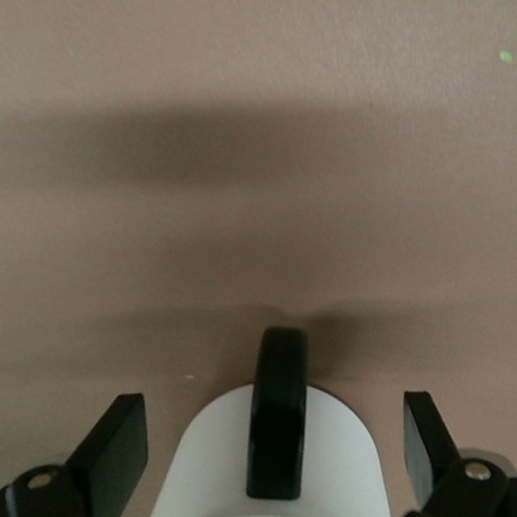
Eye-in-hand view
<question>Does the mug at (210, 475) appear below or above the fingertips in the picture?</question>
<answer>Below</answer>
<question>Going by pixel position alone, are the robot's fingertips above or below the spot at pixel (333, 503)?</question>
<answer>Above</answer>
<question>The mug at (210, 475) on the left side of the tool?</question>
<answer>Yes</answer>
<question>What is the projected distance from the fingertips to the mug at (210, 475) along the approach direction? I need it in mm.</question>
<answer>5 millimetres</answer>
